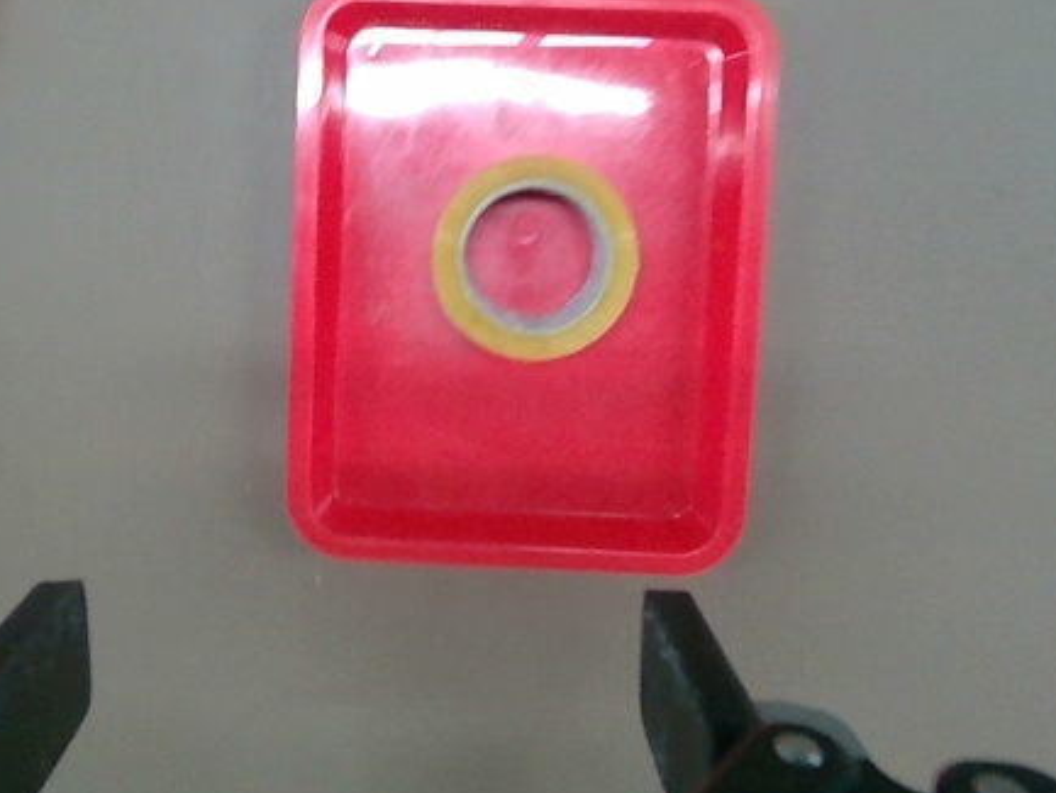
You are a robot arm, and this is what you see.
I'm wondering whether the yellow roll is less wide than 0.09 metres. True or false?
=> False
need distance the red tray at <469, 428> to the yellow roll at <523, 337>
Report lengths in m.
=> I'd say 0.067 metres.
